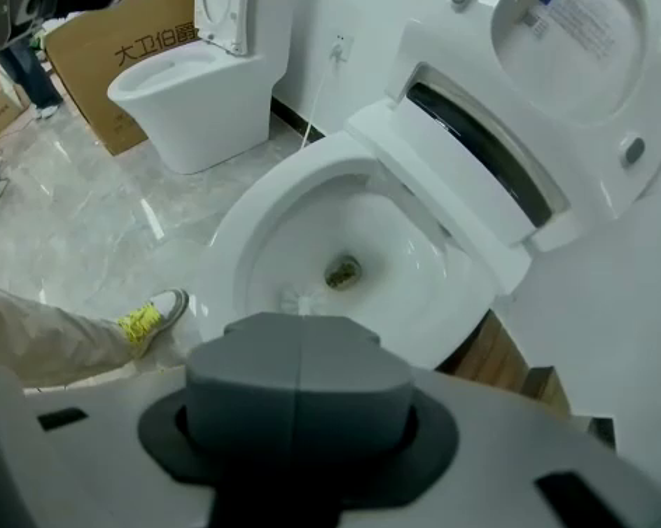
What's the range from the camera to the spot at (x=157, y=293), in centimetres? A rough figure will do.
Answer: 53 centimetres
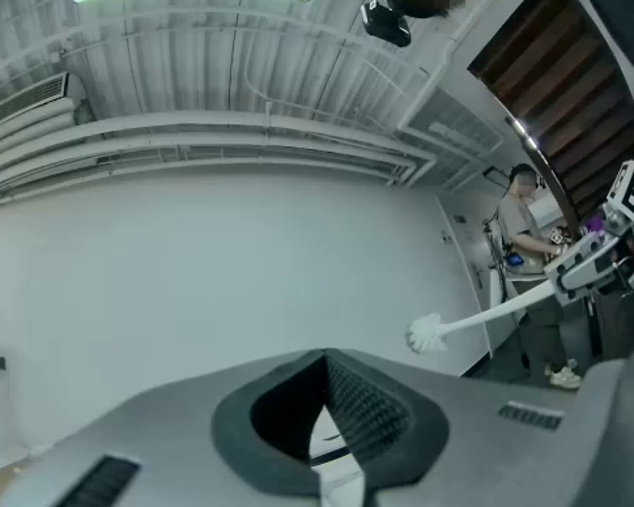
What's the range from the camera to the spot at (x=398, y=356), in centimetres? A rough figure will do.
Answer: 130 centimetres
